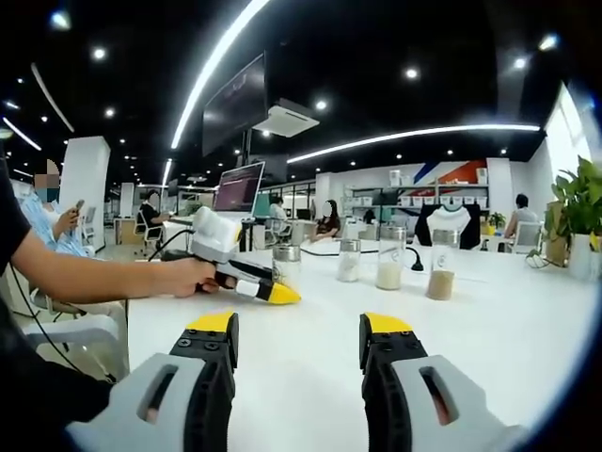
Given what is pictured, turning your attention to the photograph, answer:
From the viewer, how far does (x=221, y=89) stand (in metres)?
0.817

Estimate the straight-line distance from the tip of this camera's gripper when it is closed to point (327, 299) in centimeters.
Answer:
19.1

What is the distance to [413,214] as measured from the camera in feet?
14.570

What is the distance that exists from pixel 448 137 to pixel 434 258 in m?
4.772

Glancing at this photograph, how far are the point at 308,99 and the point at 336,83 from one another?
1.996 feet

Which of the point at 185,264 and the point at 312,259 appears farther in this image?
the point at 312,259

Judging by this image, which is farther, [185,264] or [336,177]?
[336,177]

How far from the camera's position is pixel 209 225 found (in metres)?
0.254

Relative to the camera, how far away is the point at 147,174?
4889 millimetres

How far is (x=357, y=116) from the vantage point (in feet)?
10.771

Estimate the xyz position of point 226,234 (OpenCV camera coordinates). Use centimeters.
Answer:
(-10.2, 1.3, 26.4)

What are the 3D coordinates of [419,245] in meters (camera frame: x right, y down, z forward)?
(0.715, 0.117, 1.031)

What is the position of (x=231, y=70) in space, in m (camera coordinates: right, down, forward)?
(-0.915, -2.106, 1.964)

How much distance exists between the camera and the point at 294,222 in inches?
165.16

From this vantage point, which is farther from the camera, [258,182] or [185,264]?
[258,182]

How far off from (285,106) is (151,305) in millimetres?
3065

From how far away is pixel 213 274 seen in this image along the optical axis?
26.4 cm

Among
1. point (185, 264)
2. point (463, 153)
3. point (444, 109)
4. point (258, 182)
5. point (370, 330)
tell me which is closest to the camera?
point (370, 330)

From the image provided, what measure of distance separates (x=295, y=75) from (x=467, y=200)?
4271 millimetres

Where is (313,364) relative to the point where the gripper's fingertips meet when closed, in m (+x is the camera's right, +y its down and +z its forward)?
(0.002, 0.070, 0.019)

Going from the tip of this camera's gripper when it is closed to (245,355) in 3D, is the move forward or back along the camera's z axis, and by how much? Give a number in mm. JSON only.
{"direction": "forward", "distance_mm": 27}

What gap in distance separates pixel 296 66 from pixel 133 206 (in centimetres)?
616.1

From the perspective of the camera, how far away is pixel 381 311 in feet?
0.827

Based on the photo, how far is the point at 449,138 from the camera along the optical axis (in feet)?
10.804

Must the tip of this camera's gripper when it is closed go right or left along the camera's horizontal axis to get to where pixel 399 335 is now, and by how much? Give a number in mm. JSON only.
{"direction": "right", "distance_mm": 35}

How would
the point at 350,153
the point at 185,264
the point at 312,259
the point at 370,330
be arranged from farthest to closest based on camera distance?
1. the point at 350,153
2. the point at 312,259
3. the point at 185,264
4. the point at 370,330

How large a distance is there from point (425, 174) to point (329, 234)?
3.614 metres
